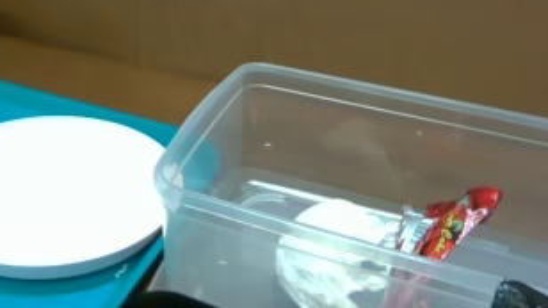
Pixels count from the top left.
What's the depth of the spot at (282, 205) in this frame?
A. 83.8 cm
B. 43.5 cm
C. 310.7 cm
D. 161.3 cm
B
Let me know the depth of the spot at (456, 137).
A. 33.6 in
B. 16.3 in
B
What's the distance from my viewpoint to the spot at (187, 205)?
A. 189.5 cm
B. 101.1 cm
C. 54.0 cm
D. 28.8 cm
D
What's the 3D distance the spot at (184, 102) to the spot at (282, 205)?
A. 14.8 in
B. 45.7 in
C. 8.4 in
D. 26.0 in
C
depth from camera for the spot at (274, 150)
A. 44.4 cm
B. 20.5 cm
A
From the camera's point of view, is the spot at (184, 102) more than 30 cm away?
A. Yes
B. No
A
